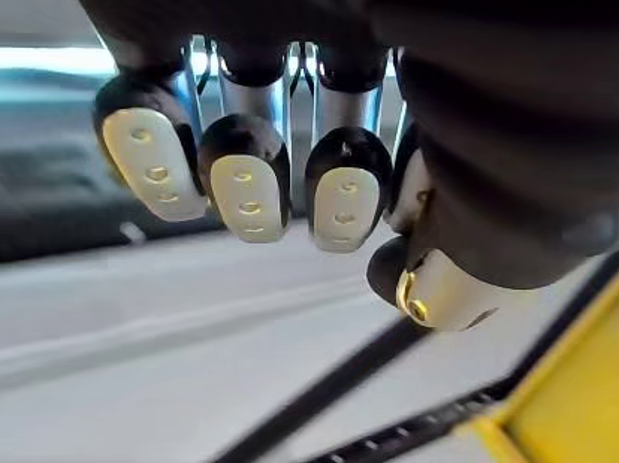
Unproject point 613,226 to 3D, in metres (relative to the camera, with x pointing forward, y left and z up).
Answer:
(0.059, -0.043, 0.001)

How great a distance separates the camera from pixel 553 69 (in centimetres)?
5.0

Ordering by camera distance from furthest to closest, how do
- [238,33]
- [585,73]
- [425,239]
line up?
[425,239] → [238,33] → [585,73]

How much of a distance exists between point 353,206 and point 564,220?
1.98 inches

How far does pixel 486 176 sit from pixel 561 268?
2.3 centimetres

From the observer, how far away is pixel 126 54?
0.081 m

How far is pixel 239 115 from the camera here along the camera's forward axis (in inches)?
4.03

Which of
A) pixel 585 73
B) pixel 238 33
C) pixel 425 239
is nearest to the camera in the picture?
pixel 585 73

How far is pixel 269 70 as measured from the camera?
11.6 cm

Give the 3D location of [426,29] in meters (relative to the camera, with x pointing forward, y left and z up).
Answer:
(0.054, -0.014, 0.024)

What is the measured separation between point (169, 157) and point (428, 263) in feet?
0.193

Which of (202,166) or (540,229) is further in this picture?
(202,166)

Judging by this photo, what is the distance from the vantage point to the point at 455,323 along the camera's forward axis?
100 mm

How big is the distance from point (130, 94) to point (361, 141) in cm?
4.6

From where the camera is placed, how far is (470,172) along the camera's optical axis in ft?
0.219

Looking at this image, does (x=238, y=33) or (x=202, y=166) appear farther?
(x=202, y=166)

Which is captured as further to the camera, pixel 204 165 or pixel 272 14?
pixel 204 165

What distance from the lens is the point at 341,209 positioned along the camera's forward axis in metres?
0.106

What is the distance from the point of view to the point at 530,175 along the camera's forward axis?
2.37 inches

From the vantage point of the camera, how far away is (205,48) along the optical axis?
4.50 inches

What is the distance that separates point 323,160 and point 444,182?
37mm

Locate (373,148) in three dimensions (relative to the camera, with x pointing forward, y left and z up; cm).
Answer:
(9.8, -1.4, 1.8)
